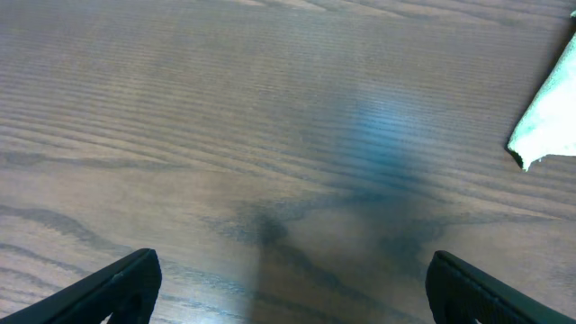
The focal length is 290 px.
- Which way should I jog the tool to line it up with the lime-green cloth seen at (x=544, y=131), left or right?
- Relative to the gripper, the lime-green cloth seen at (x=544, y=131) is on the right.
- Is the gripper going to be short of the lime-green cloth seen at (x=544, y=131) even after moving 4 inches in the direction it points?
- Yep.
